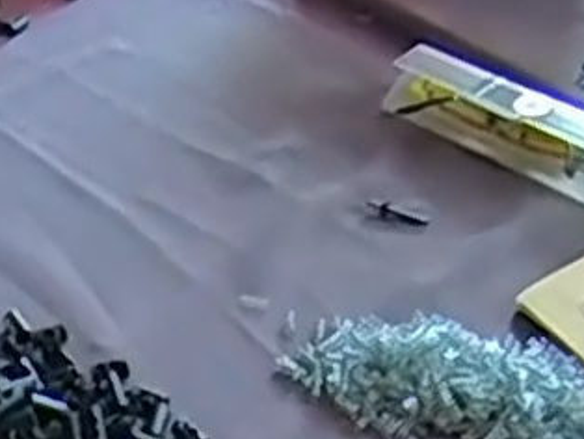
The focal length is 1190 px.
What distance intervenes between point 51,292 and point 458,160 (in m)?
0.267

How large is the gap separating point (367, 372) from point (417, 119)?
251 mm

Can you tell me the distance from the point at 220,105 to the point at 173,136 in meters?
0.044

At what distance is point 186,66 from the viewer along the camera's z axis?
837 mm

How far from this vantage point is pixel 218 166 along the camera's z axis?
732 mm

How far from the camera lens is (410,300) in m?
0.617

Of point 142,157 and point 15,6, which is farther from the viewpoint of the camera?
point 15,6

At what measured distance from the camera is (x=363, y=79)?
79.9 cm

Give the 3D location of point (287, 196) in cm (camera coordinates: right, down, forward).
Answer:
(-0.3, -1.4, 69.7)

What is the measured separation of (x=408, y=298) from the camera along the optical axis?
24.32 inches

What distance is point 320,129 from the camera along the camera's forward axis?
0.756 m

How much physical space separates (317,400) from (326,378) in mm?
12

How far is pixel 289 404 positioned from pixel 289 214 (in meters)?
0.150

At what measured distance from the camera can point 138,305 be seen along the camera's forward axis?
61.9cm

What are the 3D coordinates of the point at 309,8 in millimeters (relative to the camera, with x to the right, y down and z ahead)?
(13, -160, 900)

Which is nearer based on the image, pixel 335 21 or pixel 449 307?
pixel 449 307

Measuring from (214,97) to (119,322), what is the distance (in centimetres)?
23.8

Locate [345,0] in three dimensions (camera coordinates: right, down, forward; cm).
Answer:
(4.0, -16.5, 89.9)

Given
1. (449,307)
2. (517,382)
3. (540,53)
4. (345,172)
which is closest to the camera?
(517,382)

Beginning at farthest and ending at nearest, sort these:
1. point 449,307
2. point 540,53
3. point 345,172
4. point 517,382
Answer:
point 540,53
point 345,172
point 449,307
point 517,382

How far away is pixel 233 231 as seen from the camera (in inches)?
26.41

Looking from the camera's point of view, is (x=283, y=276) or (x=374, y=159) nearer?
(x=283, y=276)

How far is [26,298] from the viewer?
0.624m
